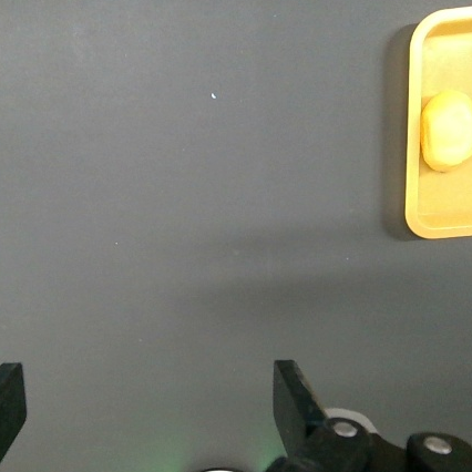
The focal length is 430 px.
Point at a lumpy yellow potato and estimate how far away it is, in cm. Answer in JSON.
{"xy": [448, 122], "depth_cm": 47.8}
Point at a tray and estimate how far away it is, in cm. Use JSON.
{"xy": [470, 50], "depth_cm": 49.9}
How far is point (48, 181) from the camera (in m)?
0.557
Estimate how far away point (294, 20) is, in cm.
50.2
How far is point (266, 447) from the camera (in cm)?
63.8
